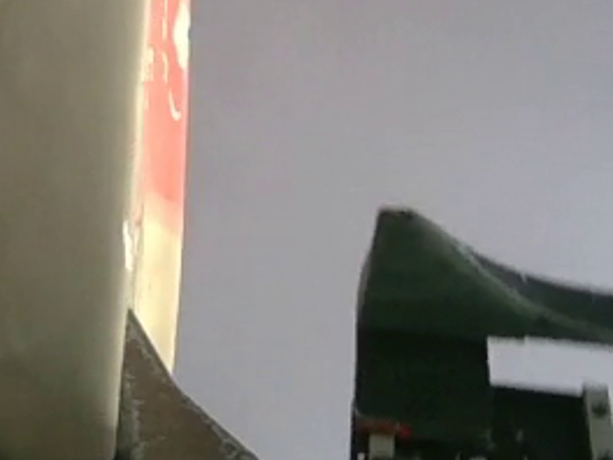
Farther one, the surface at [530, 31] or the surface at [365, 361]?
=> The surface at [530, 31]
Estimate depth: the surface at [56, 152]. Say it as you would aloud.
=> Eight centimetres
Estimate the camera's range to the surface at [500, 191]. Say it as you would aloud.
=> Eighty-six centimetres
